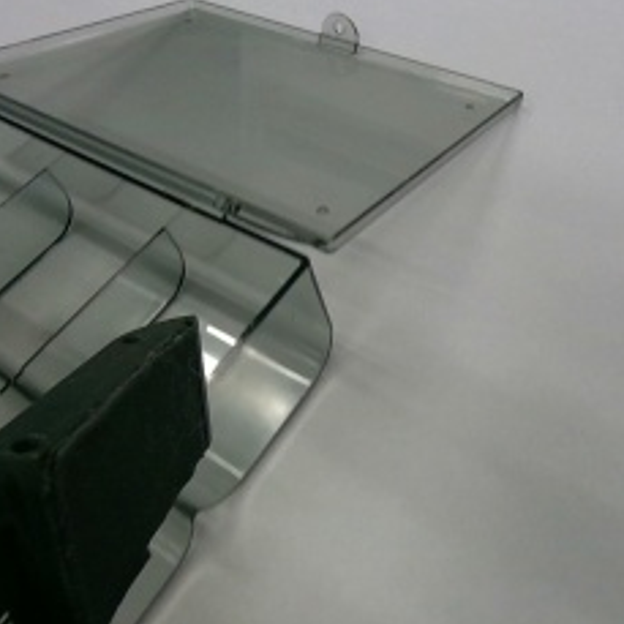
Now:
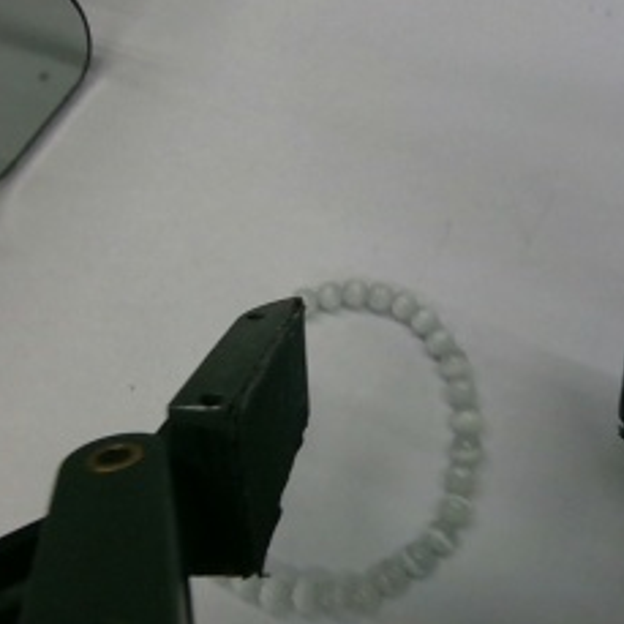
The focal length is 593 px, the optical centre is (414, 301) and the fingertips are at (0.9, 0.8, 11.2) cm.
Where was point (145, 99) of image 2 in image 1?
[373, 407]
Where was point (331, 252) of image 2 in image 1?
out of view
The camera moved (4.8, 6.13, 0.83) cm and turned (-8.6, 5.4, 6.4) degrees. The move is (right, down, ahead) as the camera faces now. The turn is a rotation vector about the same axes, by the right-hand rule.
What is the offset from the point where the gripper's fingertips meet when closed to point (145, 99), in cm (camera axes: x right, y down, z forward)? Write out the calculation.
Same point in image 1: (373, 407)
Lens distortion: small
With the camera's turn undone = (373, 407) rotated by (8.6, -5.4, -6.4) degrees = (325, 325)
Parallax in y = 325 − 99 = 226 px
Pixels from centre = 325 − 301 = 24 px
Depth = (focal length × move down − pixels from centre × move ahead) ÷ parallax = (593 × 6.13 − 24 × 0.83) ÷ 226 = (3635.09 − 19.92) ÷ 226 = 3615.17 ÷ 226 = 16.0 cm
Right of the camera = (x − centre x) × depth ÷ focal length = (145 − 414) × 16.0 ÷ 593 = -7.3 cm
Down from the camera = (y − centre y) × depth ÷ focal length = (99 − 301) × 16.0 ÷ 593 = -5.5 cm
Offset = (right, down, depth) − fingertips = (-7.3, -5.5, 16.0) − (0.9, 0.8, 11.2) = (-8.2, -6.3, 4.8) cm
Would the fingertips close on that exact spot? no
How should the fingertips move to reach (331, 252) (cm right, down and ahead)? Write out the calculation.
Same point in image 1: out of view, so can't triangulate
Depth ≈ 13.5 cm
Right of the camera = (x − centre x) × depth ÷ focal length = (331 − 414) × 13.5 ÷ 593 = -1.9 cm
Down from the camera = (y − centre y) × depth ÷ focal length = (252 − 301) × 13.5 ÷ 593 = -1.1 cm
Offset = (right, down, depth) − fingertips = (-1.9, -1.1, 13.5) − (0.9, 0.8, 11.2) = (-2.8, -1.9, 2.3) cm
Would the fingertips close on that exact spot? no
